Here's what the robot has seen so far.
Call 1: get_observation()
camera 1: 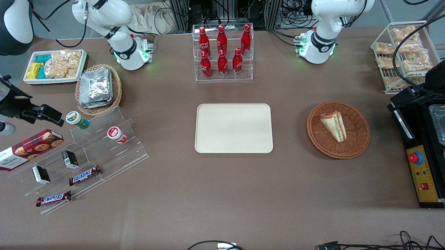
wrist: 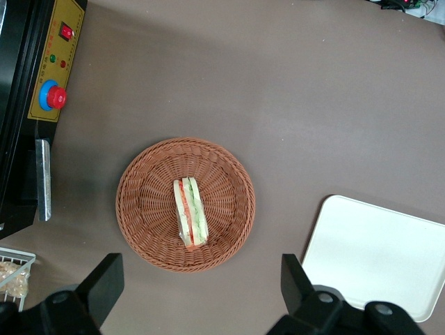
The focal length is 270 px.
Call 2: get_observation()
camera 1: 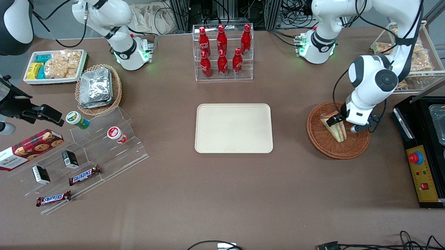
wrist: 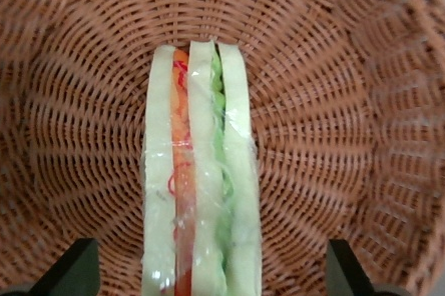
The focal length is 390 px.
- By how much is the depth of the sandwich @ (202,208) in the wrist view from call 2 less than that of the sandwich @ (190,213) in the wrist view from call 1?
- 37.8 centimetres
